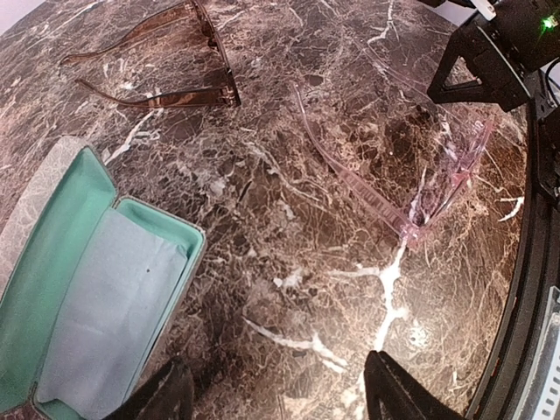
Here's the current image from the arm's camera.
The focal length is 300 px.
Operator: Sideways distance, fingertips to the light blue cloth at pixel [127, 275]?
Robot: left by 93 mm
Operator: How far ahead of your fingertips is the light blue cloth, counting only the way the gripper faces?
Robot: 75 mm
